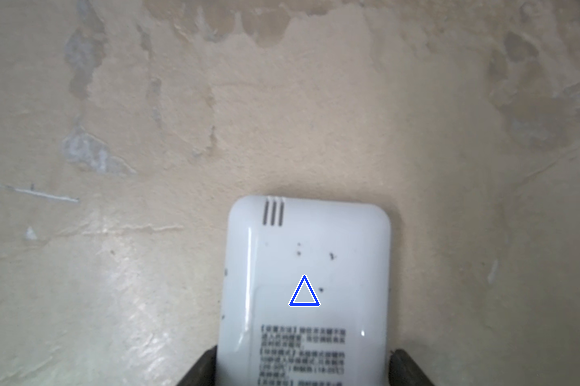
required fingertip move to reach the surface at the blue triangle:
0.1 centimeters right, 2.9 centimeters up and 0.5 centimeters forward
